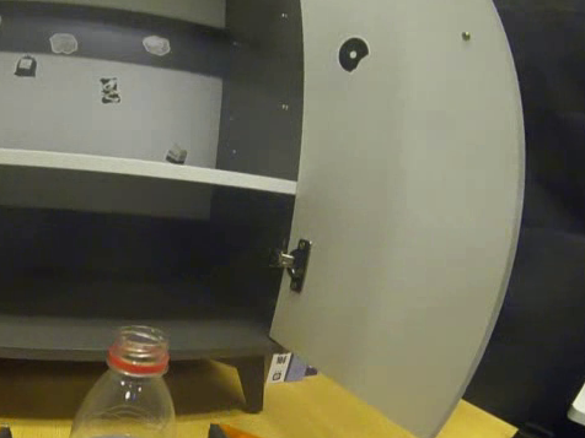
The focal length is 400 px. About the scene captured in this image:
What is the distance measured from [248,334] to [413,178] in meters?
0.272

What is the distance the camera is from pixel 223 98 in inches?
27.38

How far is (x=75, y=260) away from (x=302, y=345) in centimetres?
38.8

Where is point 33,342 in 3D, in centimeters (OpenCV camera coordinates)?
(-24.0, 14.0, 30.0)

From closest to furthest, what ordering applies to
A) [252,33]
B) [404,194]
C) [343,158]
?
[404,194] → [343,158] → [252,33]

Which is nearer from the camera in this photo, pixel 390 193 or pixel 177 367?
pixel 390 193

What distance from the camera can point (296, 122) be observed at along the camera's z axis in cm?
48.9

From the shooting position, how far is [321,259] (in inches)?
16.28

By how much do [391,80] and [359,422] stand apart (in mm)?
490

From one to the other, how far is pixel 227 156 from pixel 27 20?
445 mm

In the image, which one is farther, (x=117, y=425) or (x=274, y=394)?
(x=274, y=394)

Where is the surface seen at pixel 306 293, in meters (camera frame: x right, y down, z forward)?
(0.018, 0.089, 0.422)

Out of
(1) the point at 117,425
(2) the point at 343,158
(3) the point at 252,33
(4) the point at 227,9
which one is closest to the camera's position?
(1) the point at 117,425

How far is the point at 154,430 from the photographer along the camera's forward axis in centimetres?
16.9

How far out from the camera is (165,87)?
0.635m

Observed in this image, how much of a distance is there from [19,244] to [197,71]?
0.471 m

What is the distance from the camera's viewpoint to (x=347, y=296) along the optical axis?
374mm

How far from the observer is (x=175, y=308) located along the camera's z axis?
0.479 m

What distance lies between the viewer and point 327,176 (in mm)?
423

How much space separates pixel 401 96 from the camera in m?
0.343

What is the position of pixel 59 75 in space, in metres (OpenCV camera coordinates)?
(-0.353, -0.283, 0.525)

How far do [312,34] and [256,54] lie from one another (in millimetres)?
169

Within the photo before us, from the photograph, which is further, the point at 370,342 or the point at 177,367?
the point at 177,367
